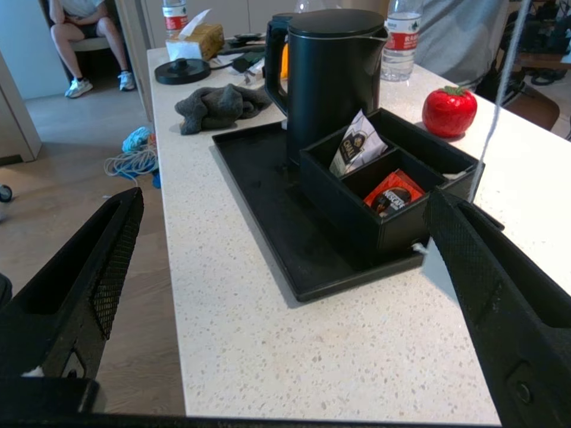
[request] Which is at less depth: the black kettle at (335, 71) or the grey cloth at (219, 104)?
[reply] The black kettle.
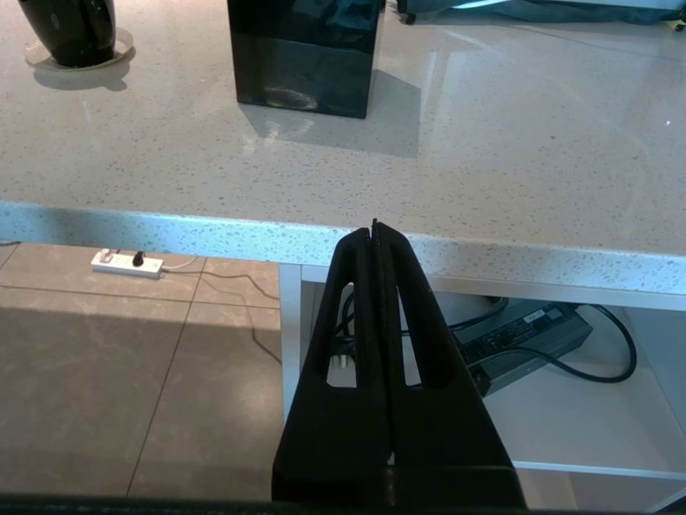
[request] Which is at less depth: the counter at (332, 165) or the spot at pixel (514, 356)?
[reply] The counter at (332, 165).
